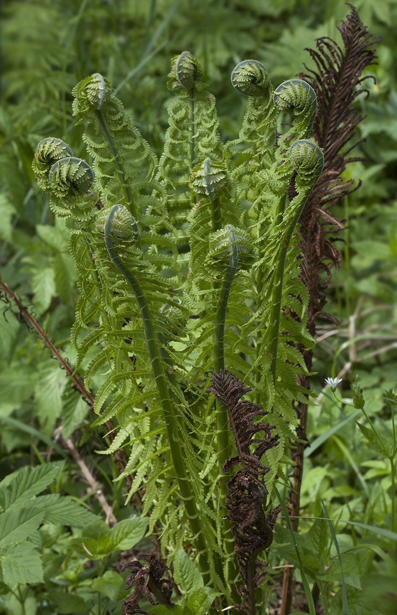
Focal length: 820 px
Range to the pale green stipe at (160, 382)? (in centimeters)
83.6
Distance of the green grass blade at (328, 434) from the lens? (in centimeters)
108.3
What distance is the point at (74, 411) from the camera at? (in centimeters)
128.0
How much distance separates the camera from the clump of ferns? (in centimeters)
84.1
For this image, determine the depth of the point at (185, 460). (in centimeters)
86.2
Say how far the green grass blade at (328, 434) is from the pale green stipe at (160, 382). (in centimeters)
33.7
